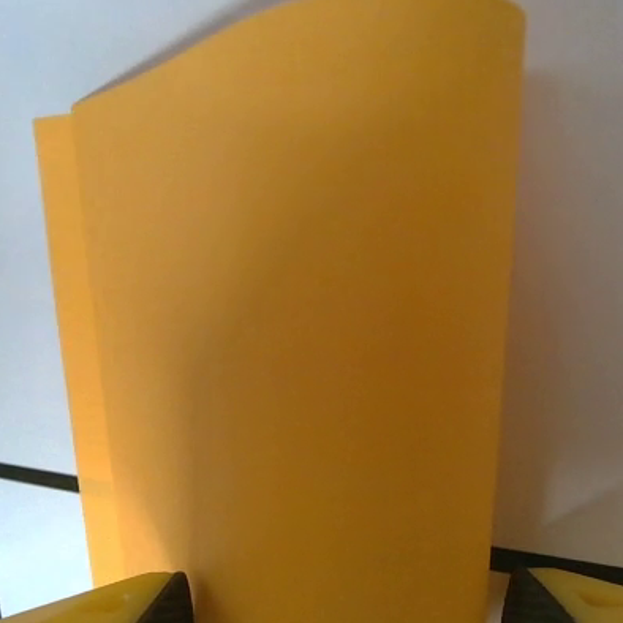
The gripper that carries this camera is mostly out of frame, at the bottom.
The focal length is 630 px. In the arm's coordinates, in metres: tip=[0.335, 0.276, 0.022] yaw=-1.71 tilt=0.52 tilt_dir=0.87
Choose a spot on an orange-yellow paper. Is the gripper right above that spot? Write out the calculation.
Orange-yellow paper: at (280, 209)
Spot straight below the gripper: (351, 601)
Offset right in the picture ≈ -0.008 m
Offset up in the picture ≈ 0.056 m
Picture right, in the arm's axes = (cos(yaw), sin(yaw)) = (cos(-1.71), sin(-1.71)) = (-0.139, -0.990)
Picture up, in the arm's axes = (-sin(yaw), cos(yaw)) = (0.990, -0.139)
Move = offset right × picture right + offset up × picture up = -0.008 × (-0.139, -0.990) + 0.056 × (0.990, -0.139) = (0.057, 0.000) m
Goal = tip + move = (0.335, 0.276) + (0.057, 0.000) = (0.392, 0.276) m
Length of the move = √(0.057² + 0.000²) = 0.057 m
Lined up (within 0.02 m)? 0.057 ≥ 0.02, so no
